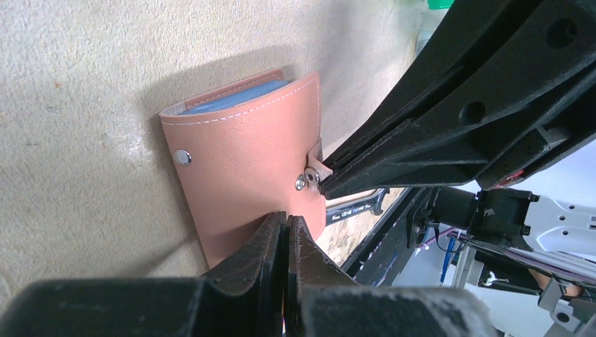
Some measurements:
Which of the two, the spot at pixel (86, 81) or the spot at pixel (201, 52), is further from the camera? Answer: Comparing how far the spot at pixel (86, 81) and the spot at pixel (201, 52) are from the camera, the farther is the spot at pixel (201, 52).
Distance between the spot at pixel (535, 47) and the spot at pixel (556, 77) please Answer: Taking depth into account, the spot at pixel (535, 47) and the spot at pixel (556, 77) are 0.011 m apart.
Which is at a greater distance from the camera, the spot at pixel (442, 157) or the spot at pixel (556, 77)? Answer: Looking at the spot at pixel (442, 157) and the spot at pixel (556, 77), the one further back is the spot at pixel (442, 157).
How far apart, point to point, are the spot at pixel (556, 22) and the spot at pixel (86, 81)? Answer: The spot at pixel (86, 81) lies at a distance from the spot at pixel (556, 22) of about 0.140 m.
the depth at the spot at pixel (556, 22)? Answer: In this image, the depth of the spot at pixel (556, 22) is roughly 0.084 m.
Depth of the spot at pixel (535, 47) from the viewer? Answer: The distance from the camera to the spot at pixel (535, 47) is 0.089 m.
What's the straight distance from the spot at pixel (201, 52) over to the spot at pixel (221, 116)? Answer: The Euclidean distance from the spot at pixel (201, 52) to the spot at pixel (221, 116) measures 0.033 m.
